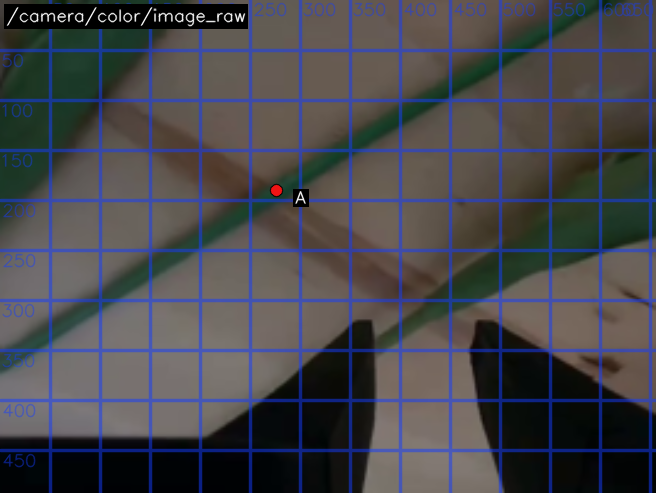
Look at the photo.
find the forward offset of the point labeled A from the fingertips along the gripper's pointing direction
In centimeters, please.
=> 0.7 cm
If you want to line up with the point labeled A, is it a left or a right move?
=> left
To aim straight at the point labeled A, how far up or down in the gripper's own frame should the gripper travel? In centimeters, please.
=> up 3.3 cm
